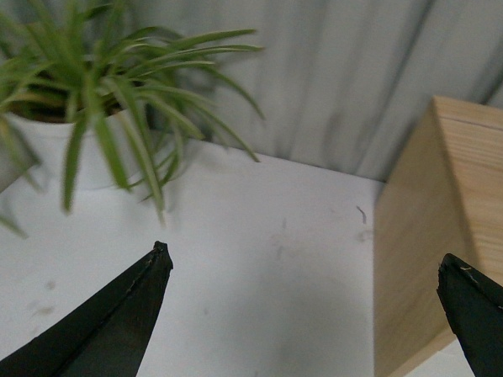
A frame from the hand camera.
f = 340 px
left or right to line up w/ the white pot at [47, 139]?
Left.
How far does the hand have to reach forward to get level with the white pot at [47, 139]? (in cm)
29.6 cm.
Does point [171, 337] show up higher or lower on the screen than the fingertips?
Lower.
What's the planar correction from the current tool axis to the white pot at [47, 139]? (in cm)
Left by 27.6 cm; down by 8.9 cm.
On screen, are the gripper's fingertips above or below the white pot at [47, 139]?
Below.
